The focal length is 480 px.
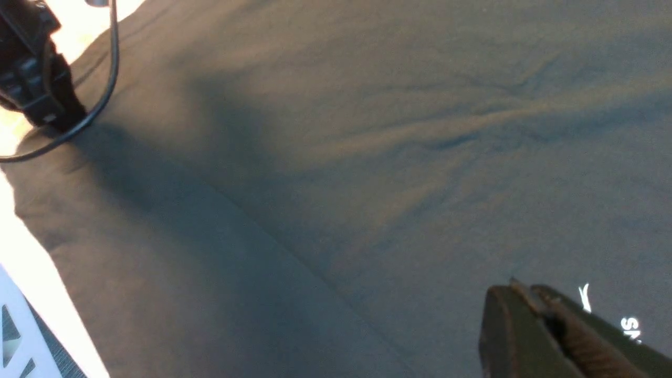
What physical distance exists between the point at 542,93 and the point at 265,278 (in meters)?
0.25

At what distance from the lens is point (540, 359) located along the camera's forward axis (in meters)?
0.08

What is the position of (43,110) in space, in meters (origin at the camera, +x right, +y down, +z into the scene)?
(-0.235, -0.068, 0.372)

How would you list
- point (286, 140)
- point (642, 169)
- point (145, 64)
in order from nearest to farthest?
point (642, 169) → point (286, 140) → point (145, 64)

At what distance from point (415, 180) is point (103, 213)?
0.846 ft

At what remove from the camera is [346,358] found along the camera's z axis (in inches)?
12.60

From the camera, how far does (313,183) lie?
1.210 ft

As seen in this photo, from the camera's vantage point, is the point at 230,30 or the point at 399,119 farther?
the point at 230,30

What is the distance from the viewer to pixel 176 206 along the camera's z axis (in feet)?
1.27

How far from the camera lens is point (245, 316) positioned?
0.34 m

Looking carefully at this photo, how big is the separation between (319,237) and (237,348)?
0.321ft

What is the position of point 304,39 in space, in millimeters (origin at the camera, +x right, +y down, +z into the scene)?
(-36, -139, 419)

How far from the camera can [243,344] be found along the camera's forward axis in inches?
13.27

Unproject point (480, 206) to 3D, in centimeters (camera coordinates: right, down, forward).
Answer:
(9.5, 0.6, 33.8)

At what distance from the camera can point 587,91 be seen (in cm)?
35.2

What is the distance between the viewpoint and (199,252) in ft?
1.21

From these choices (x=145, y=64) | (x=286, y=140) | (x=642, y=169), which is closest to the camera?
(x=642, y=169)

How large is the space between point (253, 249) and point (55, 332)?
6.59 inches

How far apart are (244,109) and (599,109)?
27.7cm

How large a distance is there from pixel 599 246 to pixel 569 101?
0.11 meters

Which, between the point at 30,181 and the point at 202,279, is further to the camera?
the point at 30,181

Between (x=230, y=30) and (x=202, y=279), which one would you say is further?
(x=230, y=30)

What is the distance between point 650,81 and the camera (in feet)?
1.13
